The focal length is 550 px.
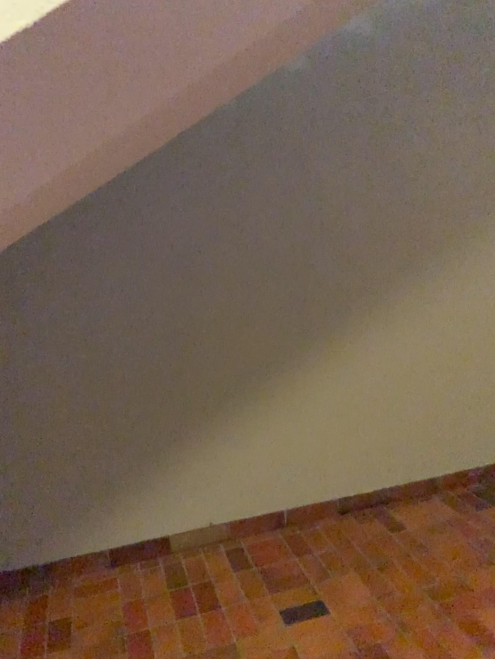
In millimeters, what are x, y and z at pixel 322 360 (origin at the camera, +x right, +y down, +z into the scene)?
(391, 197, 2848)

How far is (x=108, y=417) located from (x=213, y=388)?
0.52 metres

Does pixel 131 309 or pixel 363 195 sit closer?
pixel 131 309

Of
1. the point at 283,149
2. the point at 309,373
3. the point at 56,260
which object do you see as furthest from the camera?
the point at 309,373

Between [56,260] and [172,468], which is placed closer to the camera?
[56,260]

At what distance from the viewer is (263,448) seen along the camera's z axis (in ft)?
9.31

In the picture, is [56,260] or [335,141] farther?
[335,141]

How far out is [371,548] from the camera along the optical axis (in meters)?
2.66

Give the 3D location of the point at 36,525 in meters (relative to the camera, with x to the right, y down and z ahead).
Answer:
(-0.98, 0.95, 2.58)

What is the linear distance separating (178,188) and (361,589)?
194 centimetres

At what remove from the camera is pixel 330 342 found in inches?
112

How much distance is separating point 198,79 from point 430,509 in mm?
2566

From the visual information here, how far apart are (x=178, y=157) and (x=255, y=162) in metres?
0.36

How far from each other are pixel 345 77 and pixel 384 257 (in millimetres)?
895

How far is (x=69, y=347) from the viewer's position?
249 cm

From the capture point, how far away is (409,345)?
2.97 metres

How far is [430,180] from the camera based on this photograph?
2855mm

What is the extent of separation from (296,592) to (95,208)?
1886mm

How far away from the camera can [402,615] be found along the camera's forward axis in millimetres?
2211

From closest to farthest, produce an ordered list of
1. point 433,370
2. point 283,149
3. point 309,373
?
point 283,149
point 309,373
point 433,370

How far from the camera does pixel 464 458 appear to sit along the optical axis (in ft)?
10.5

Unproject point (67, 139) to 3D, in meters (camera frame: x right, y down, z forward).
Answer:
(-0.33, -0.34, 1.02)

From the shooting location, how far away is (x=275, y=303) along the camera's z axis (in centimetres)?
273
